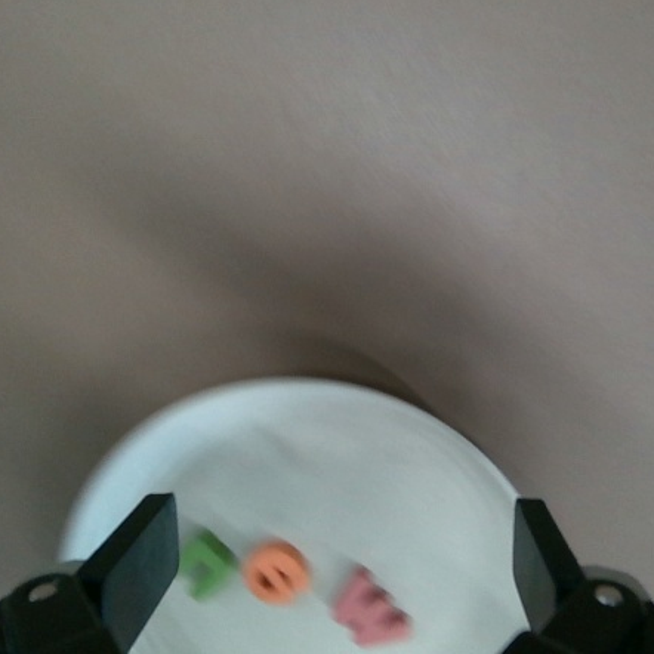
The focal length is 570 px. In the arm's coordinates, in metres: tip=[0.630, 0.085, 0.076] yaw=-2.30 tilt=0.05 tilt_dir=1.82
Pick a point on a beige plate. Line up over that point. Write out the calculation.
Beige plate: pixel (326, 447)
Going straight down, the gripper lands at: (364, 421)
Error right in the image ≈ -0.017 m
Error up in the image ≈ -0.013 m
Image right, in the arm's axes = (cos(yaw), sin(yaw)) = (cos(-2.30), sin(-2.30)) = (-0.666, -0.746)
Image up, in the arm's axes = (-sin(yaw), cos(yaw)) = (0.746, -0.666)
Move = error right · image right + error up · image up = -0.017 · (-0.666, -0.746) + (-0.013) · (0.746, -0.666) = (0.002, 0.021) m
Target = tip + move = (0.630, 0.085) + (0.002, 0.021) = (0.632, 0.106) m
Distance to move = √(0.002² + 0.021²) = 0.021 m
Lined up before moving (within 0.02 m)? 0.021 ≥ 0.02, so no
